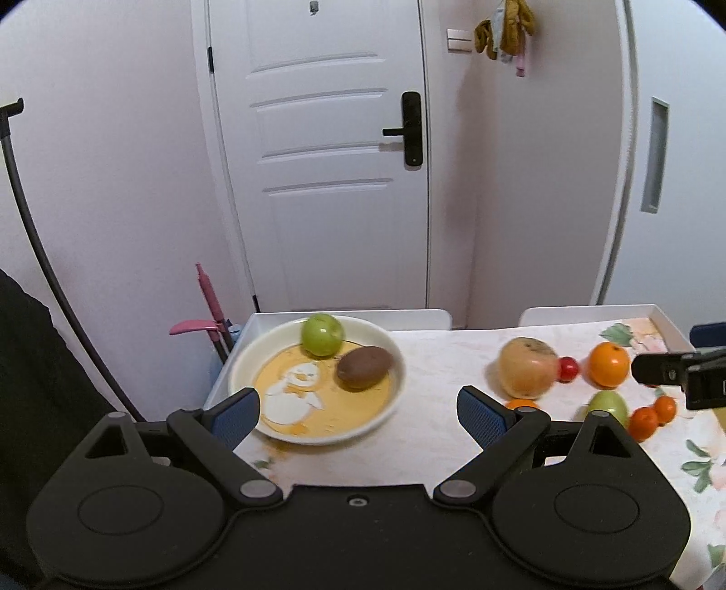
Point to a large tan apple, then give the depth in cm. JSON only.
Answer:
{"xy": [527, 368], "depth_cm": 31.8}

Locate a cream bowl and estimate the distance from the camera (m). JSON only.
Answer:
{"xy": [390, 404], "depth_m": 0.322}

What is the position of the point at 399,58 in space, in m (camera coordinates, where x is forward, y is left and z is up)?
(0.905, -0.135, 0.872)

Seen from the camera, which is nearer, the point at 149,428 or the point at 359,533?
the point at 359,533

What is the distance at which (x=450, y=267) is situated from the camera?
4.435 ft

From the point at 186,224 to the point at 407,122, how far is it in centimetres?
82.6

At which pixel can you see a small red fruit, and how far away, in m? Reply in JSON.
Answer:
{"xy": [568, 369], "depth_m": 0.352}

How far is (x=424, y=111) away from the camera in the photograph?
1.009m

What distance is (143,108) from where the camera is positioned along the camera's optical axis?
2.252 ft

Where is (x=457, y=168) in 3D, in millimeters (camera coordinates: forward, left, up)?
(1119, -353, 533)

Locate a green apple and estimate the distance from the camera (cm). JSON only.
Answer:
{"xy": [321, 335], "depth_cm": 40.1}

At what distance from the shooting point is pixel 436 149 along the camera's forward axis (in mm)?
1085

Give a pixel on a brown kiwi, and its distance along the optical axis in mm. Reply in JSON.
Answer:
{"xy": [364, 366], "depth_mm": 360}

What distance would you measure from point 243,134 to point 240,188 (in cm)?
21.6

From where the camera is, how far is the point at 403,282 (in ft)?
4.585

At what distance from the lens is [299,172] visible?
1.160 m

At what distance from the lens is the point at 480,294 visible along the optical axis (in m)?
1.252

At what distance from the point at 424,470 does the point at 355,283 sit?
1.157m

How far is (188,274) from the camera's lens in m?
1.036

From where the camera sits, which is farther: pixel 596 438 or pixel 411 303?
pixel 411 303

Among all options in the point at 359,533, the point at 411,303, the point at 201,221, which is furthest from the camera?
the point at 411,303

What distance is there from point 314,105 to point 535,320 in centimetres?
102.7

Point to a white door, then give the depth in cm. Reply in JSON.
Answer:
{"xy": [327, 159], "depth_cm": 113.1}
